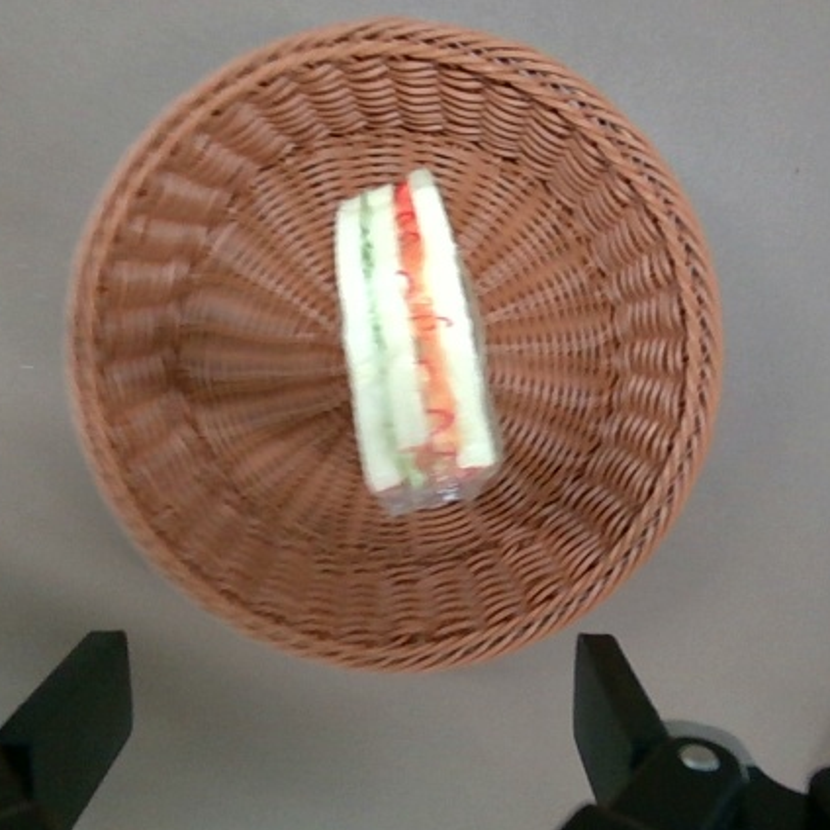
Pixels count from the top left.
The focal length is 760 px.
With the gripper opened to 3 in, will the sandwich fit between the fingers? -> Yep
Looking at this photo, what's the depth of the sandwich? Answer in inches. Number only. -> 11
